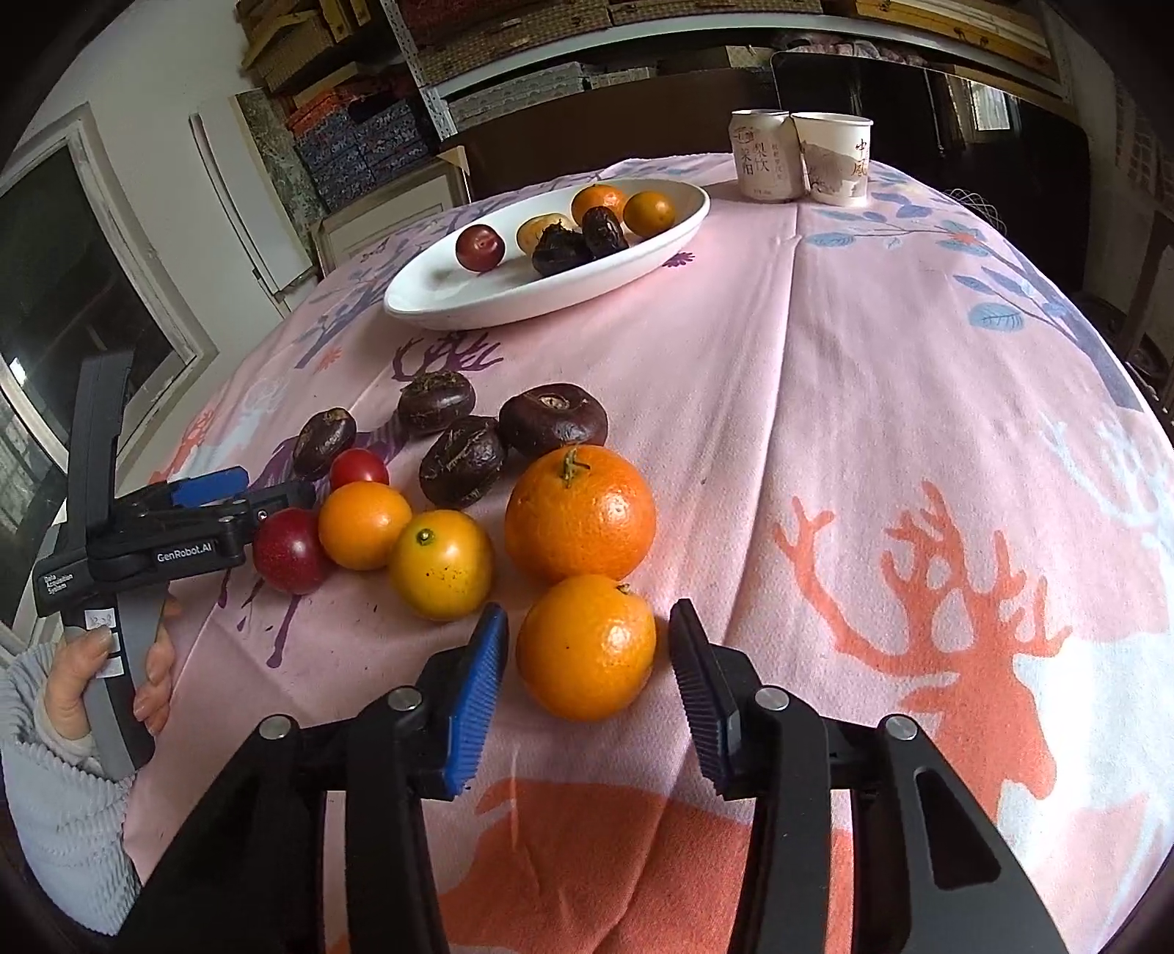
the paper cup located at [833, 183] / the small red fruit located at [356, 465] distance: 40.8 cm
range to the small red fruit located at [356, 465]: 18.3 cm
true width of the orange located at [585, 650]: 3.2 cm
